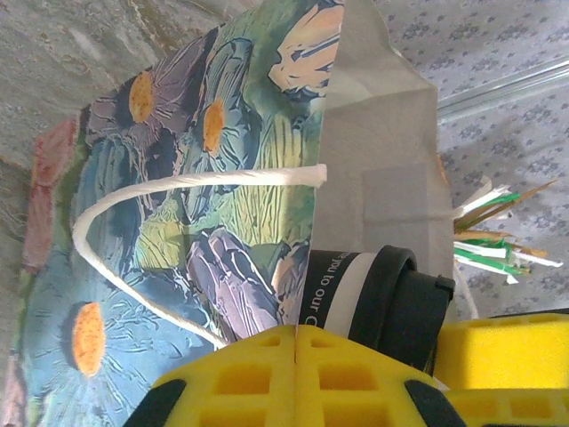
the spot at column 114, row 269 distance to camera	16.9 centimeters
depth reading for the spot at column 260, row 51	12.1 centimeters
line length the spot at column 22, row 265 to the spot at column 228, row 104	23.8 centimeters
